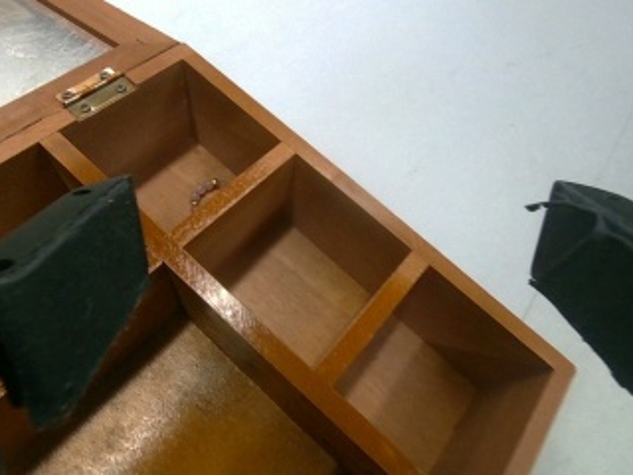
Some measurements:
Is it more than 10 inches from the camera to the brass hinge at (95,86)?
No
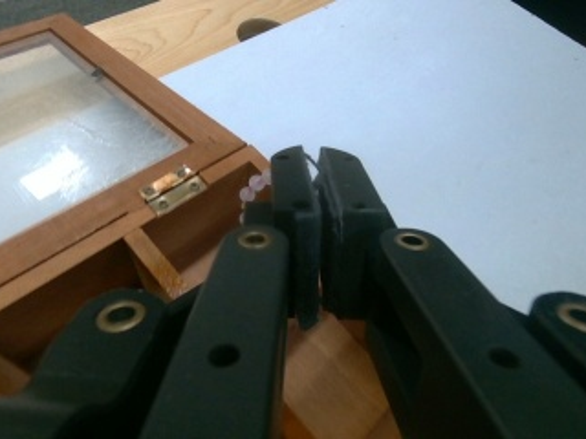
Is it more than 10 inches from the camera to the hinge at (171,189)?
No
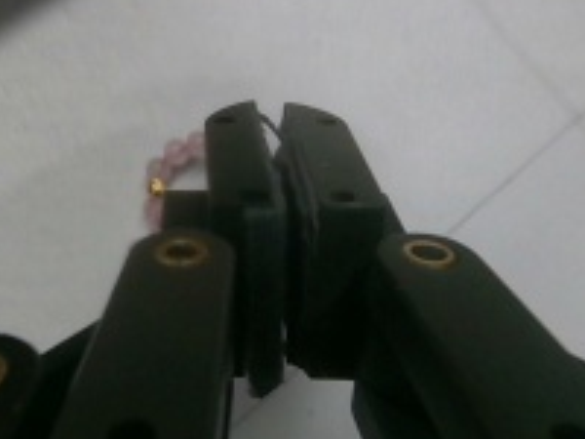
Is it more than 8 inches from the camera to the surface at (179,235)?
No
